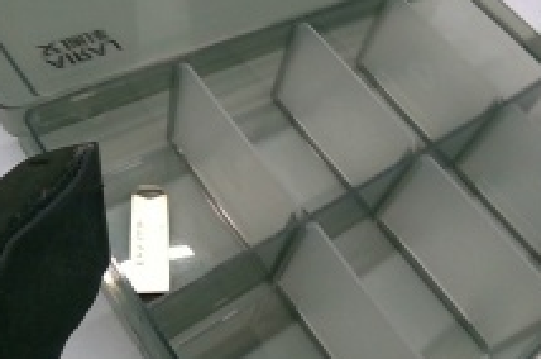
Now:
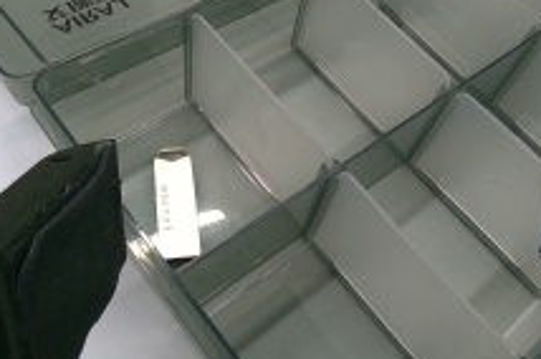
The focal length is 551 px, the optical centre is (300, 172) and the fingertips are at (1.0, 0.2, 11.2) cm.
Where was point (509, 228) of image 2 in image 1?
[464, 285]
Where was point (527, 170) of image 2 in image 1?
[483, 232]
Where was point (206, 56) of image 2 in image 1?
[190, 102]
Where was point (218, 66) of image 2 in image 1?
[201, 112]
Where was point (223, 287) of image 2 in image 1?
[189, 323]
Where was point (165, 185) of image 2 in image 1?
[140, 222]
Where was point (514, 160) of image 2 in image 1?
[472, 221]
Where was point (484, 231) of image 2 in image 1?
[440, 286]
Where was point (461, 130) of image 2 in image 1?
[423, 190]
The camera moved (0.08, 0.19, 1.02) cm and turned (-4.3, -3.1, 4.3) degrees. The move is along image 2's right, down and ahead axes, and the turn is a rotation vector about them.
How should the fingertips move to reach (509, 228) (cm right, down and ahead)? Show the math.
In image 1: (464, 285)
Lens distortion: small
Corrected for the turn = (464, 285) rotated by (4.3, 3.1, -4.3) degrees = (501, 230)
Shift in x = 501 − 509 = -8 px, too small to triangulate
Depth by eye ≈ 17.3 cm
Right of the camera = (x − centre x) × depth ÷ focal length = (509 − 300) × 17.3 ÷ 551 = 6.6 cm
Down from the camera = (y − centre y) × depth ÷ focal length = (228 − 172) × 17.3 ÷ 551 = 1.8 cm
From the fingertips = (right, down, depth) − fingertips = (6.6, 1.8, 17.3) − (1.0, 0.2, 11.2) = (5.6, 1.6, 6.1) cm
Between the fingers? no
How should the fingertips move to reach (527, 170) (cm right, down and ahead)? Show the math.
In image 1: (483, 232)
Lens distortion: small
Corrected for the turn = (483, 232) rotated by (4.3, 3.1, -4.3) degrees = (518, 176)
Shift in x = 518 − 527 = -9 px, too small to triangulate
Depth by eye ≈ 15.5 cm
Right of the camera = (x − centre x) × depth ÷ focal length = (527 − 300) × 15.5 ÷ 551 = 6.4 cm
Down from the camera = (y − centre y) × depth ÷ focal length = (170 − 172) × 15.5 ÷ 551 = -0.1 cm
From the fingertips = (right, down, depth) − fingertips = (6.4, -0.1, 15.5) − (1.0, 0.2, 11.2) = (5.4, -0.3, 4.3) cm
Between the fingers? no
